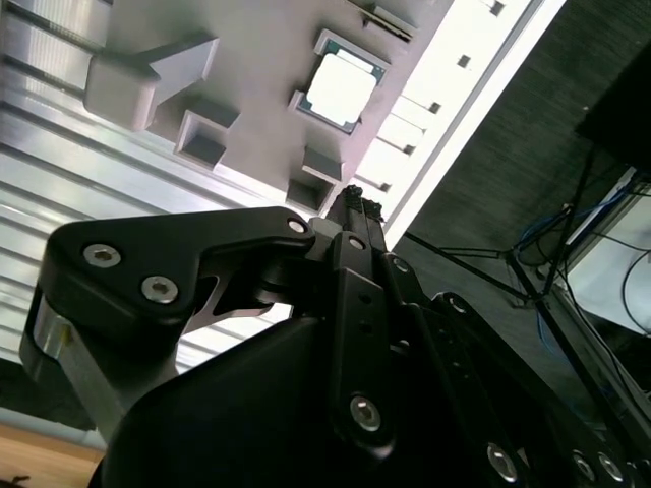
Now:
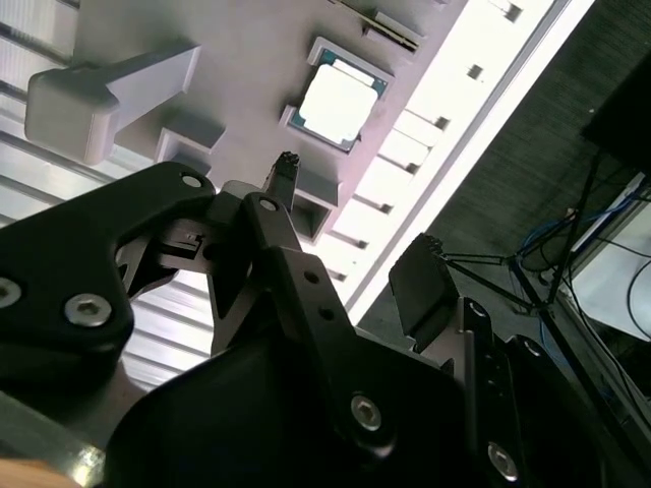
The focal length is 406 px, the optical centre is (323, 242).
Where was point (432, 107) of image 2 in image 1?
[426, 93]
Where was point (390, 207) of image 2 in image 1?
[388, 186]
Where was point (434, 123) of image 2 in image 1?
[428, 108]
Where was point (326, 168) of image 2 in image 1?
[330, 148]
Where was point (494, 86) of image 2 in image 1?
[482, 74]
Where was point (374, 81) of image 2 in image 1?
[374, 69]
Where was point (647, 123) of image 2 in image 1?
[639, 120]
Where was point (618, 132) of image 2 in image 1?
[612, 129]
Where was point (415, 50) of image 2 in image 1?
[410, 40]
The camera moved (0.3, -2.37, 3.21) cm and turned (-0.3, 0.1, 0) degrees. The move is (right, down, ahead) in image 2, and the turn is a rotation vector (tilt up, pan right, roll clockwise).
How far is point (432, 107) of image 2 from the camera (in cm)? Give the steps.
Match in image 1: (426, 93)
Lens distortion: small
With the camera's turn undone = (426, 93) rotated by (0.3, -0.1, 0) degrees = (425, 91)
Parallax in y = 91 - 107 = -16 px
Pixels from centre = 91 - 242 = -151 px
Depth = (focal length · move down - pixels from centre · move ahead) / parallax = (406 · (-2.37) - (-151) · 3.21) / (-16) = (-962.22 - (-484.71)) / (-16) = -477.51 / (-16) = 29.8 cm
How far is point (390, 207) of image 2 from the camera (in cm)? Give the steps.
Match in image 1: (388, 186)
Lens distortion: small
With the camera's turn undone = (388, 186) rotated by (0.3, -0.1, 0) degrees = (387, 184)
Parallax in y = 184 - 207 = -23 px
Pixels from centre = 184 - 242 = -58 px
Depth = (focal length · move down - pixels from centre · move ahead) / parallax = (406 · (-2.37) - (-58) · 3.21) / (-23) = (-962.22 - (-186.18)) / (-23) = -776.04 / (-23) = 33.7 cm
